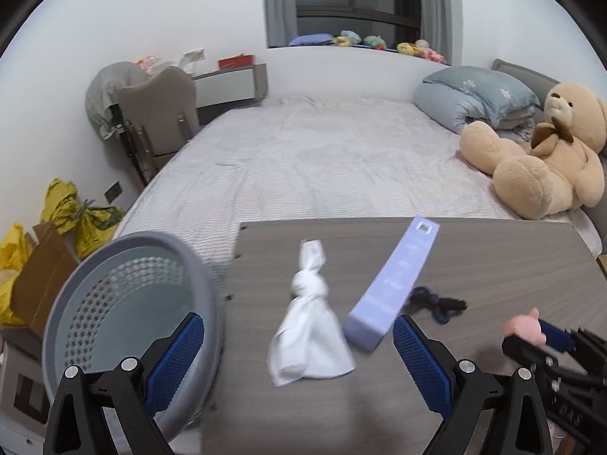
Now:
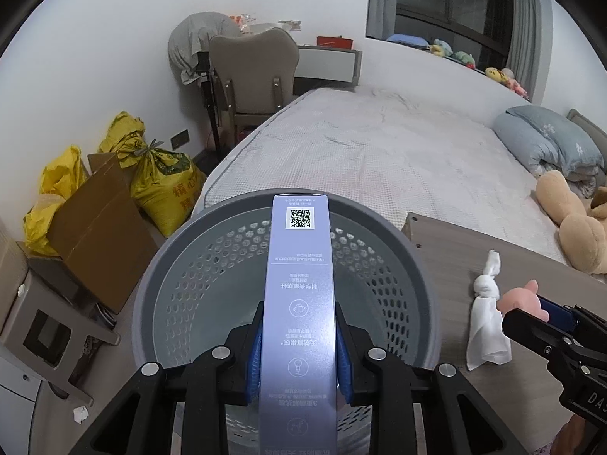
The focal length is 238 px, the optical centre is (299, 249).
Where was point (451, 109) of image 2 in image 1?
[366, 96]
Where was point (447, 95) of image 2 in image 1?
[360, 83]
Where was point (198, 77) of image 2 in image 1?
[115, 130]
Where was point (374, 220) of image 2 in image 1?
[172, 246]
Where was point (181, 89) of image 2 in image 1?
[104, 143]
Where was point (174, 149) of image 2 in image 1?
[109, 203]
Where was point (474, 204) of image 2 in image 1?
[371, 185]
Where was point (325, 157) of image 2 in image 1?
[209, 184]
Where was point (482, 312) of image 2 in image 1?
[286, 316]
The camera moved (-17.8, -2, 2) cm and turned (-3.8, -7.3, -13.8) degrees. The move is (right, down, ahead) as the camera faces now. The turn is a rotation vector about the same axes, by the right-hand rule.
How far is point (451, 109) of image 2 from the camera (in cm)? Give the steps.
In image 1: (366, 96)
Lens distortion: too large to triangulate
Estimated depth ≈ 122.2 cm
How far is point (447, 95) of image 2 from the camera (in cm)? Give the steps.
In image 1: (360, 83)
Lens distortion: too large to triangulate
Estimated depth ≈ 116.2 cm
